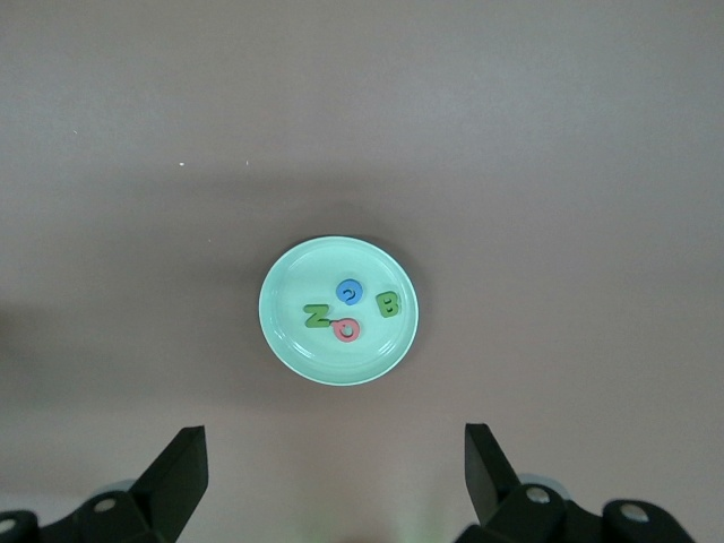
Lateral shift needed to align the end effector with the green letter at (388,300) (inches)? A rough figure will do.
2 inches to the right
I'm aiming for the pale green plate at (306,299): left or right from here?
left
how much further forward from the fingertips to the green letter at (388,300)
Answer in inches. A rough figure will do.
15 inches
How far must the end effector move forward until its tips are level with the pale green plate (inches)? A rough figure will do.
16 inches
